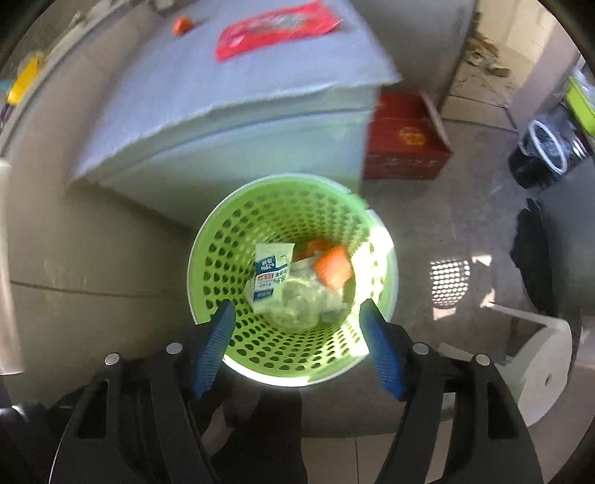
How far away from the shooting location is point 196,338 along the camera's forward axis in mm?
80

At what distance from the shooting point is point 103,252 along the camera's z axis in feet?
1.099

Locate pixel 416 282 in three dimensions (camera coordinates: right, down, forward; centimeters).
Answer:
(43.1, 12.9, 73.2)

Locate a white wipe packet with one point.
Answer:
(269,273)

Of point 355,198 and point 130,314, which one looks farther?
point 130,314

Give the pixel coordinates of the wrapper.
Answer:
(271, 27)

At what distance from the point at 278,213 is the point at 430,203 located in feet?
2.277

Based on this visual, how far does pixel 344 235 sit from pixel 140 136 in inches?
13.21

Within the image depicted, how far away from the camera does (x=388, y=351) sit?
75 mm

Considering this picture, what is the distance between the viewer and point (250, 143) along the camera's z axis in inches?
8.58

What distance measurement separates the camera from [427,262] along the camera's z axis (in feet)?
2.426

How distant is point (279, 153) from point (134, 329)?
1.559 feet

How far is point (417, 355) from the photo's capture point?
0.222ft

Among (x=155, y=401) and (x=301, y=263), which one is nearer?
(x=155, y=401)

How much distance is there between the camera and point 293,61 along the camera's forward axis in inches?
5.27

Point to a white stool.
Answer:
(539,365)

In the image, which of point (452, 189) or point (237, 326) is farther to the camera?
point (452, 189)

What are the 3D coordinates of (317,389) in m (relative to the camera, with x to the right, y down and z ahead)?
(0.079, 0.509, 0.699)

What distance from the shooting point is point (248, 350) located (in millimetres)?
298

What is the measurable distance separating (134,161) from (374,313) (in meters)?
0.269

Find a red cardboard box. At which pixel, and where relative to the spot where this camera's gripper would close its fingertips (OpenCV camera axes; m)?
(405, 137), offset (0.367, -0.400, 0.517)
